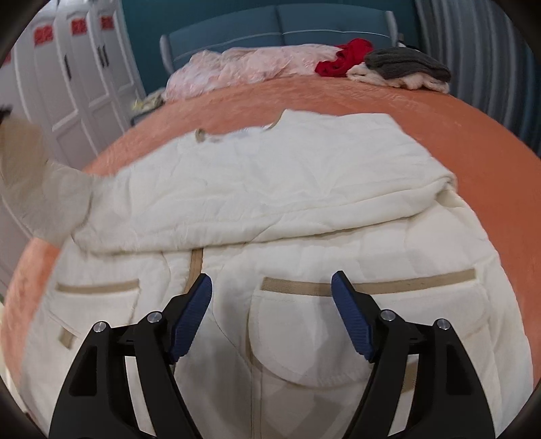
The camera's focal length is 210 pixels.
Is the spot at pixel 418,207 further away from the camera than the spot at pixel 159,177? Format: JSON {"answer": false}
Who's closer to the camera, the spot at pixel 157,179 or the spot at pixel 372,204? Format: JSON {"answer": "spot at pixel 372,204"}
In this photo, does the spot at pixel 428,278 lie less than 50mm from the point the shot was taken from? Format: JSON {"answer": false}
